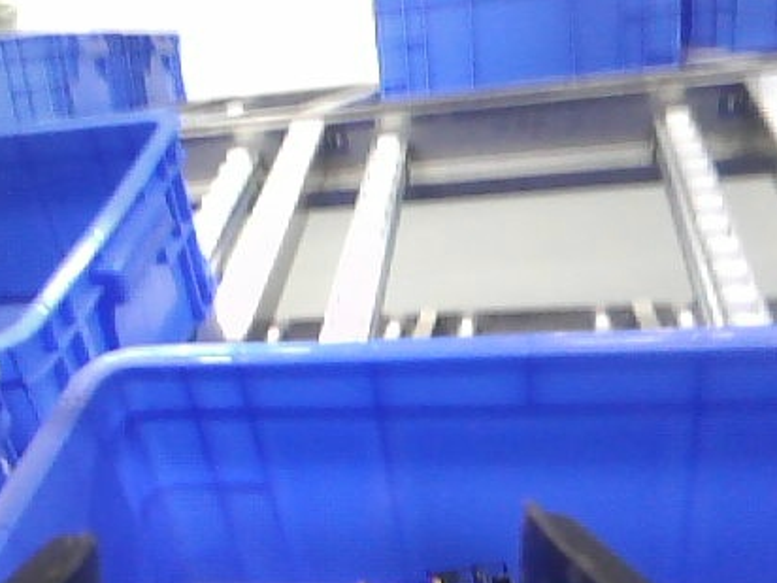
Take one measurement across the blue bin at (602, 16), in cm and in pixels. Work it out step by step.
Physical span ≈ 42.0 cm
Opposite edges: (378, 47), (679, 6)
Span in pixels = √((679 − 378)² + (47 − 6)²) = 304 px
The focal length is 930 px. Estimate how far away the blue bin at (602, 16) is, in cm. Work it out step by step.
Depth = focal length × physical span ÷ span in pixels = 930 × 42.0 ÷ 304 = 128.5 cm
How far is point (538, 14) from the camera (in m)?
1.338
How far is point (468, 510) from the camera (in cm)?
46.6
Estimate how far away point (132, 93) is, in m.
1.818
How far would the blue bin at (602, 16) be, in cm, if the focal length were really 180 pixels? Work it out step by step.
Depth = focal length × physical span ÷ span in pixels = 180 × 42.0 ÷ 304 = 24.9 cm
